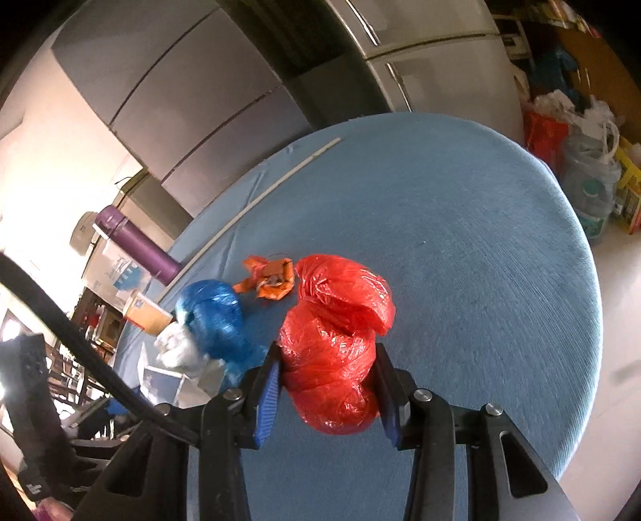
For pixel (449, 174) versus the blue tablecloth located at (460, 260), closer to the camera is the blue tablecloth located at (460, 260).
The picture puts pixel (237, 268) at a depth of 35.7 cm.
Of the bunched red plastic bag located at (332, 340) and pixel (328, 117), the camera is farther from pixel (328, 117).
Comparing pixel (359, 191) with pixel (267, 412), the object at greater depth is pixel (359, 191).
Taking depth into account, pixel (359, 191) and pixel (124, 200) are 109.1 cm apart.
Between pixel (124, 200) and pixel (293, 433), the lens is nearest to pixel (293, 433).
